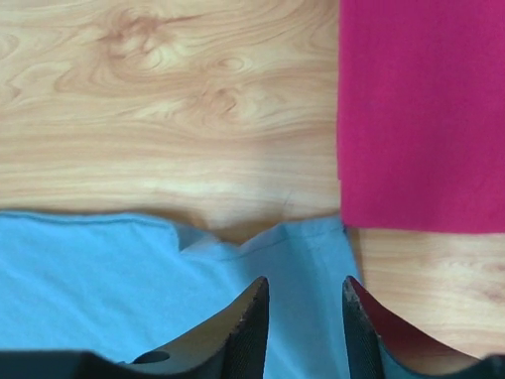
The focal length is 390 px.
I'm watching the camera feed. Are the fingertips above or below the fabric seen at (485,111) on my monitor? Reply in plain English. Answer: The fingertips appear below the fabric seen at (485,111) in the shot.
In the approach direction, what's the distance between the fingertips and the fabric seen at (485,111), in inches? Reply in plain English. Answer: The fabric seen at (485,111): 2.3 inches.
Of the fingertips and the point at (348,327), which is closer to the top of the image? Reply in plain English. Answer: The fingertips are closer to the top edge than the point at (348,327).
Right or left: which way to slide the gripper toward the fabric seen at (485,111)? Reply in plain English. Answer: My answer: right.
